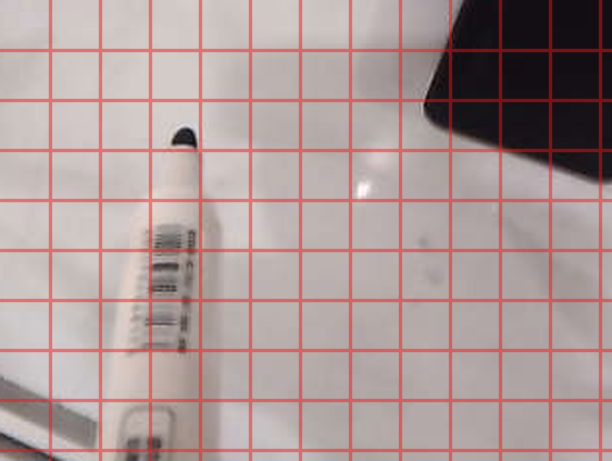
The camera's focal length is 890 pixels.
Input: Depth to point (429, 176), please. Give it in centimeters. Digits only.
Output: 26.0
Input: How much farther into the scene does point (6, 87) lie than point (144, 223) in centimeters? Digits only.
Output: 15.2
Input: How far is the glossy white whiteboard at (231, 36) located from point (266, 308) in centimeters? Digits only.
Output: 9.9
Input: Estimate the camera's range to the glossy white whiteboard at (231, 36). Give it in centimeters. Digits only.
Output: 25.1
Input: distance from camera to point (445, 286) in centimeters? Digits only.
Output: 28.1
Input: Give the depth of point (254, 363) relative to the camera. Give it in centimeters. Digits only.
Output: 32.3
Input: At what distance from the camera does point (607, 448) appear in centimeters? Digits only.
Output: 30.1
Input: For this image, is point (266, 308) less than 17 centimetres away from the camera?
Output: No.
